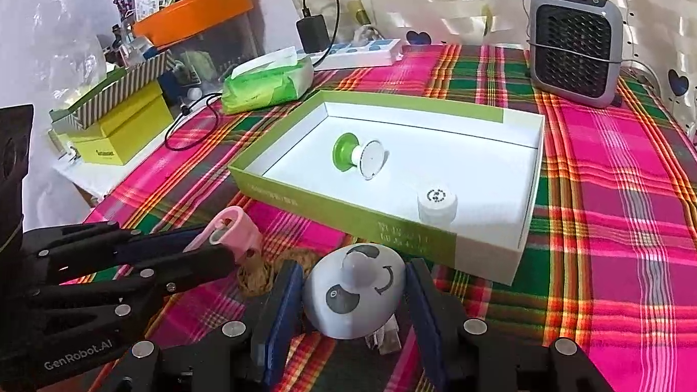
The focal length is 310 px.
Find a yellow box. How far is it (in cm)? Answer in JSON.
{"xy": [113, 140], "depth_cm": 41.2}
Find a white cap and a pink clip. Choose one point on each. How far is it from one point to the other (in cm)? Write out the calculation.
White cap: at (435, 200), depth ≈ 20.2 cm
Pink clip: at (231, 228), depth ≈ 15.9 cm
Gap across the image ≈ 12.0 cm
Depth gap = 20.2 - 15.9 = 4.3 cm
Distance = sqrt(gap across the image^2 + depth gap^2) = sqrt(12.0^2 + 4.3^2) = 12.7 cm
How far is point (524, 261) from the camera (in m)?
0.171
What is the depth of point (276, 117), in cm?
40.1
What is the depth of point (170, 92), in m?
0.599
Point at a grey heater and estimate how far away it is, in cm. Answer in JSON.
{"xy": [576, 30], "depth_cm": 23.9}
